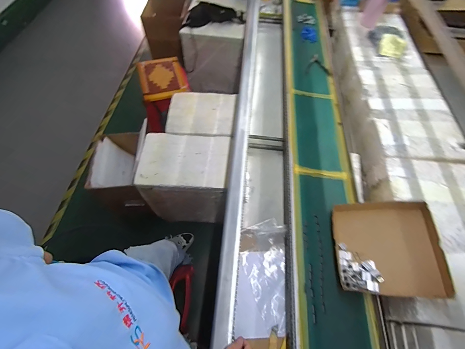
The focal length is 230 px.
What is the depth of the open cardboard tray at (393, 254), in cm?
60.2
